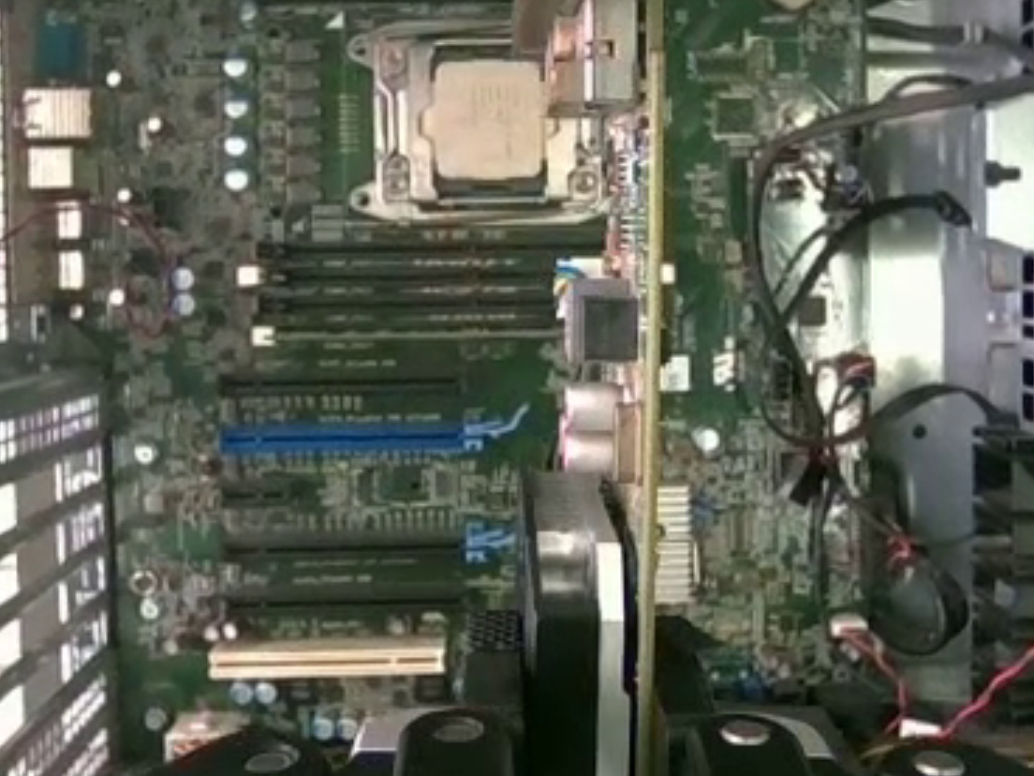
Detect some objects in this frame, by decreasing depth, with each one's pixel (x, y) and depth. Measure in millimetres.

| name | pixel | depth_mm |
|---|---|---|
| black cable | [939, 203] | 415 |
| black cable | [925, 395] | 392 |

